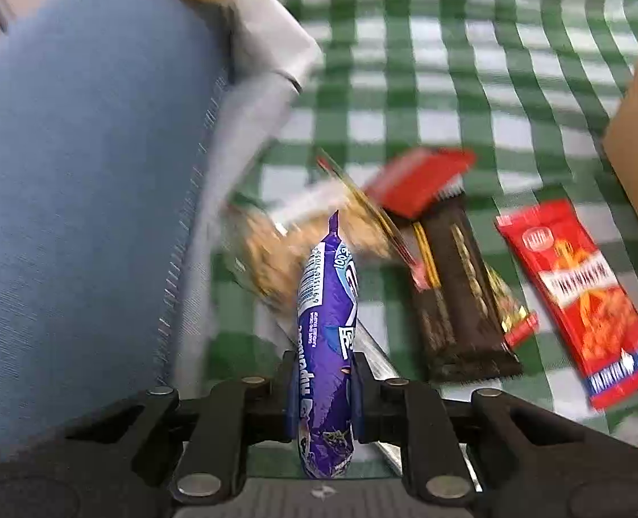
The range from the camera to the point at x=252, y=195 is 29.8 centimeters.
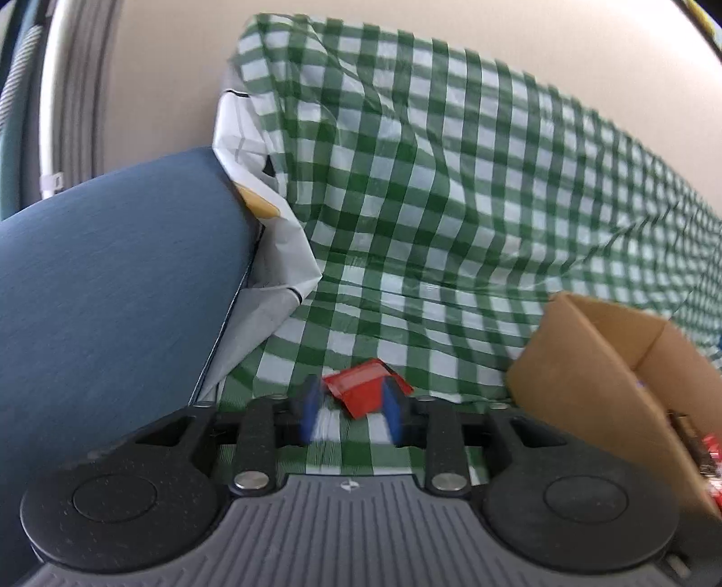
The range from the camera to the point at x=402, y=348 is 37.9 centimeters.
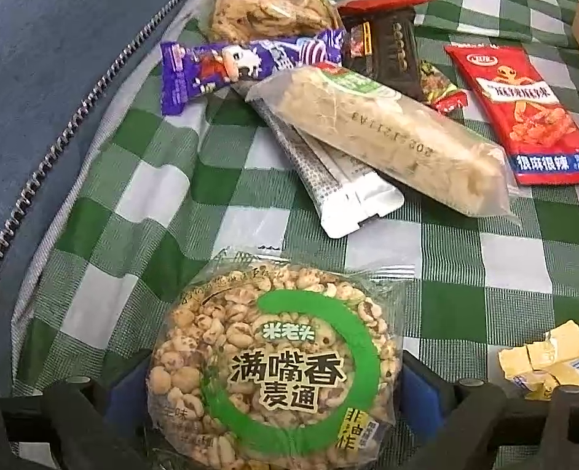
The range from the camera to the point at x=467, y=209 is 18.9 centimeters.
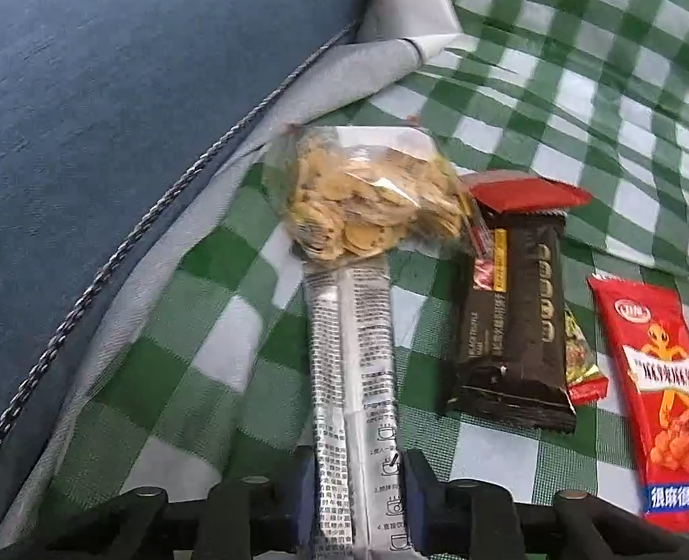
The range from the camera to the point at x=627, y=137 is 36.2 centimeters.
